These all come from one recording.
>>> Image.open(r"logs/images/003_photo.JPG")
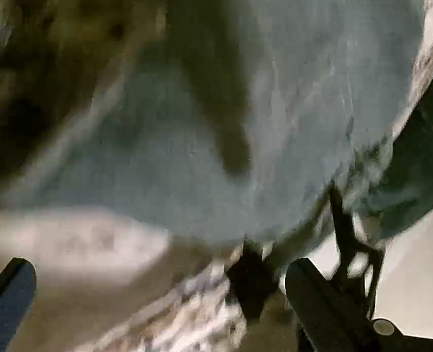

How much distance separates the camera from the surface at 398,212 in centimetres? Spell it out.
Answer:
one hundred fifty-one centimetres
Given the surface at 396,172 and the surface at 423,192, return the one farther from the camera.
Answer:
the surface at 423,192
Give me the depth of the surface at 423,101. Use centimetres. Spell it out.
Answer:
one hundred fourteen centimetres
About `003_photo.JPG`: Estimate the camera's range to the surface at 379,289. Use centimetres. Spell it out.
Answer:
one hundred seventy centimetres
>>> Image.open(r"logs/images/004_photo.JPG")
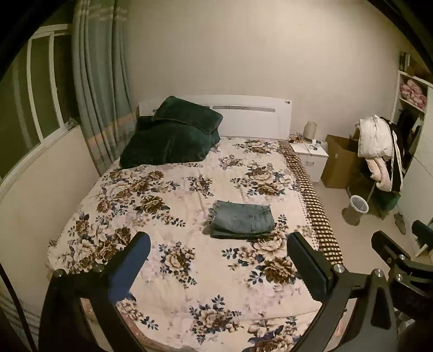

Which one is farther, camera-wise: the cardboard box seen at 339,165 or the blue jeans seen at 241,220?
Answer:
the cardboard box
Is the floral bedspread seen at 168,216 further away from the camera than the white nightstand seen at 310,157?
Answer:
no
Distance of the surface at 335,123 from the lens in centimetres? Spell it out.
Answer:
one hundred seventy-three centimetres
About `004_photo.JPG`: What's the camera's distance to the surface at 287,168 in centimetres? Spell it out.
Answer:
one hundred thirty-nine centimetres
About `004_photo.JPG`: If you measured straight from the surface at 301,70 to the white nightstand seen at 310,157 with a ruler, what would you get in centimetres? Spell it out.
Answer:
one hundred six centimetres
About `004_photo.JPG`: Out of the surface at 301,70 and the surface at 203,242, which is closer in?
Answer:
the surface at 203,242
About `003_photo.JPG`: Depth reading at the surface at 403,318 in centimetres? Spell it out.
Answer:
one hundred sixty centimetres
